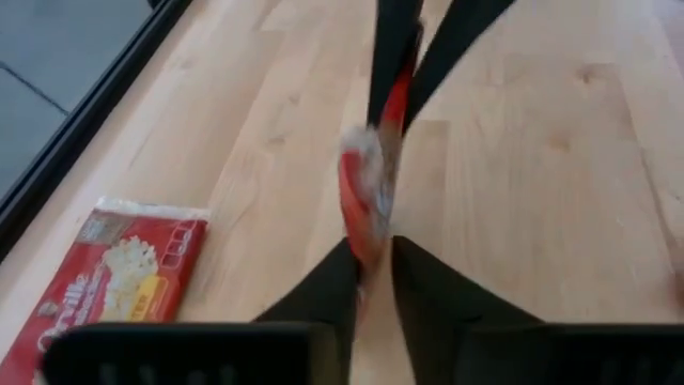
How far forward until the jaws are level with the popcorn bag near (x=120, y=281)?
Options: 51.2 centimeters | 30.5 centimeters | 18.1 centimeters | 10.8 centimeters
10.8 centimeters
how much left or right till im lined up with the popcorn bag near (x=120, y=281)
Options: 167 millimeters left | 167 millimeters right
167 millimeters left
